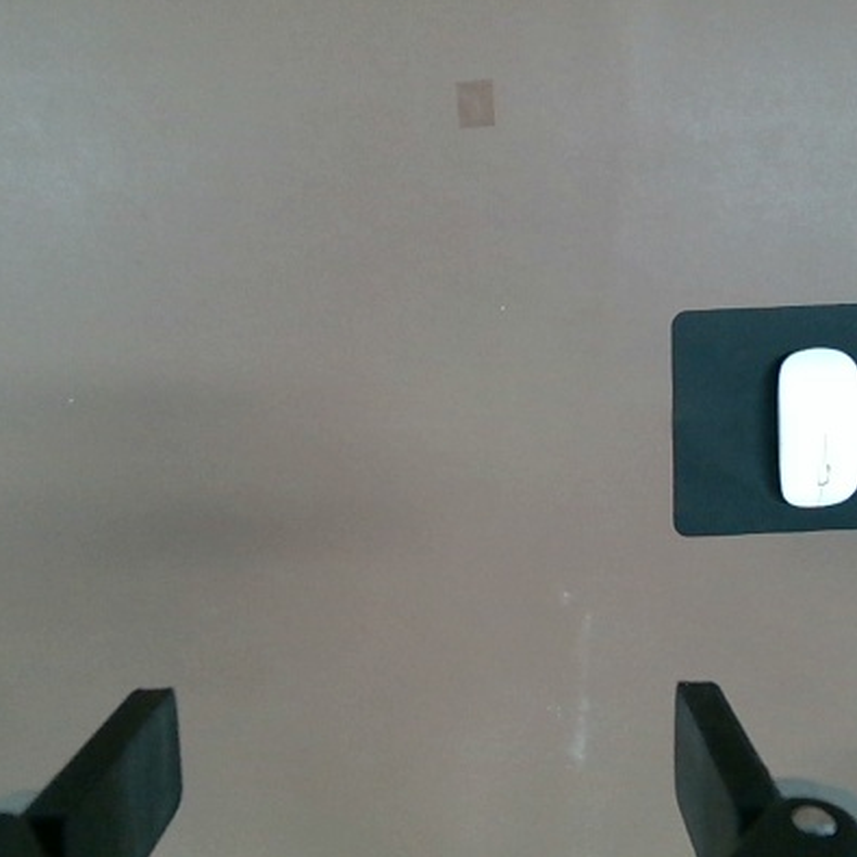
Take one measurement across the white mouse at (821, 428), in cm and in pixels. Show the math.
Physical size ≈ 11.0 cm
Edges: (821, 348), (821, 506)
Size in pixels = 506 − 348 = 158 px
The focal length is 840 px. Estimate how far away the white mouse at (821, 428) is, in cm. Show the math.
Depth = focal length × physical size ÷ size in pixels = 840 × 11.0 ÷ 158 = 58.5 cm
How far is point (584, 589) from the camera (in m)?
0.609
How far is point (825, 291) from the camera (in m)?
0.575
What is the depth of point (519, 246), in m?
0.570
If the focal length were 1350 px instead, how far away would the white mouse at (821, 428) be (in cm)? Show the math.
Depth = focal length × physical size ÷ size in pixels = 1350 × 11.0 ÷ 158 = 94.0 cm
